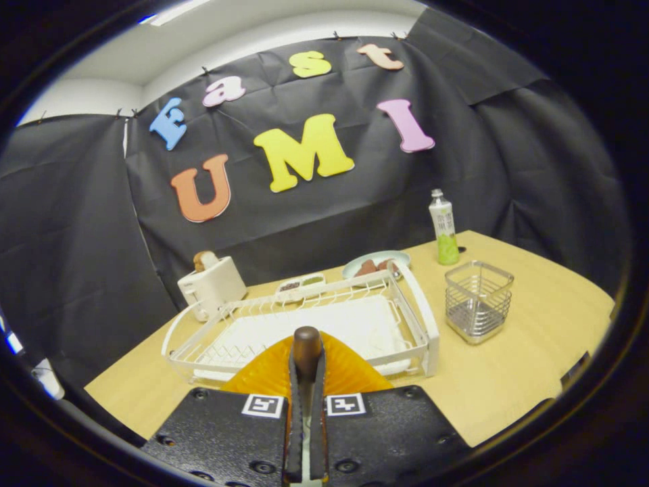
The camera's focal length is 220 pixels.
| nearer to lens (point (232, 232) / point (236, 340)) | point (236, 340) |
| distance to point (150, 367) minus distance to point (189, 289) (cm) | -20.3 |
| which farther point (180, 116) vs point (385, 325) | point (180, 116) |
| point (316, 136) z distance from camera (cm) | 80.2 |
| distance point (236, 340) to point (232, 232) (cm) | 58.8 |
